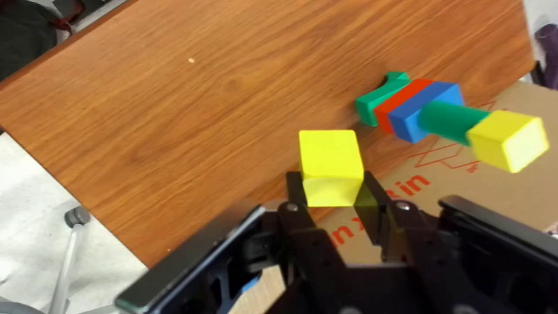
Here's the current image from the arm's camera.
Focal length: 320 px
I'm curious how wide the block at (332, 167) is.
Approximately 3.2 centimetres.
